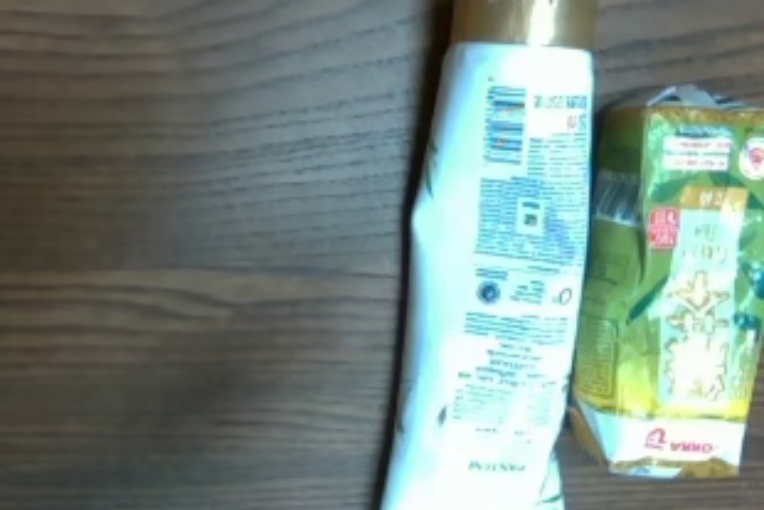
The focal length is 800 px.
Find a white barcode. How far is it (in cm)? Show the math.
Location: (503, 117)
Opposite edges: (503, 163), (507, 87)
Size in pixels = √((507 - 503)² + (163 - 87)²) = 76 px
Real size ≈ 2.5 cm
Distance = focal length × real size / size in pixels = 800 × 2.5 / 76 = 26.3 cm
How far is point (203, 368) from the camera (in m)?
0.288
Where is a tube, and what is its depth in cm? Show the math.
Location: (499, 247)
Opposite edges: (411, 256), (583, 268)
Size in pixels = √((583 - 411)² + (268 - 256)²) = 172 px
Real size ≈ 5.9 cm
Distance = focal length × real size / size in pixels = 800 × 5.9 / 172 = 27.4 cm
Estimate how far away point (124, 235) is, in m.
0.280
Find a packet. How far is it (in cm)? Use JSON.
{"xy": [678, 284], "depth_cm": 26.0}
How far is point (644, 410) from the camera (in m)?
0.271
